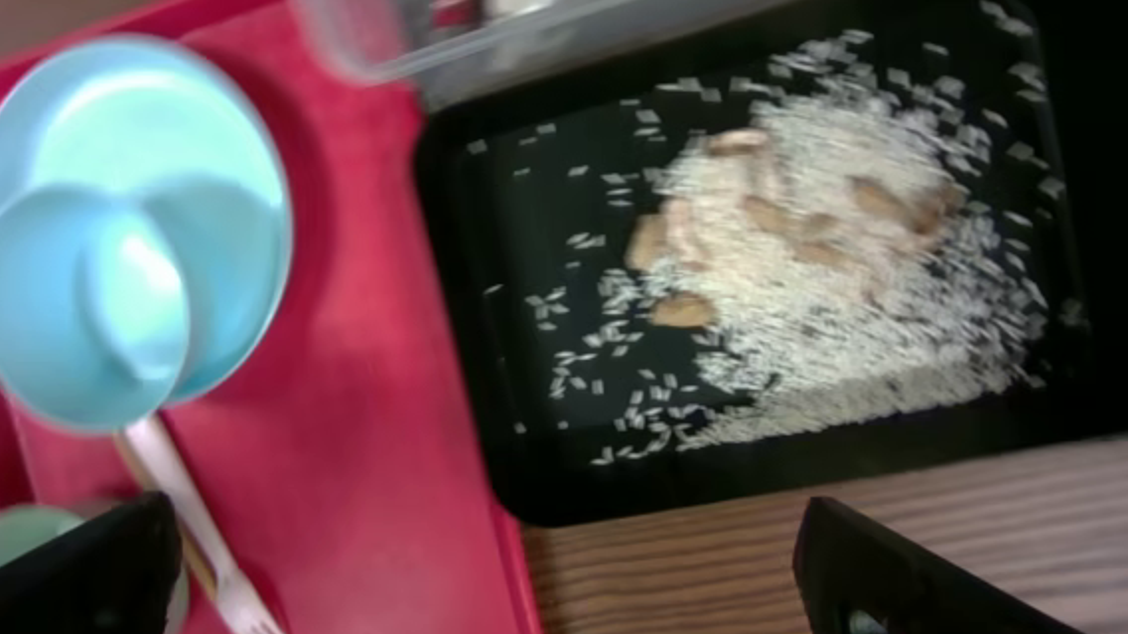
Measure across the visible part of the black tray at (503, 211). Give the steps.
Actual span ≈ 19.0 cm
Edge pixels: (760, 16), (843, 477)
Apparent span = √((843 - 760)² + (477 - 16)²) = 468 px
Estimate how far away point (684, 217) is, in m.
0.289
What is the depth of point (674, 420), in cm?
30.2
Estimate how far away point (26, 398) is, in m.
0.311
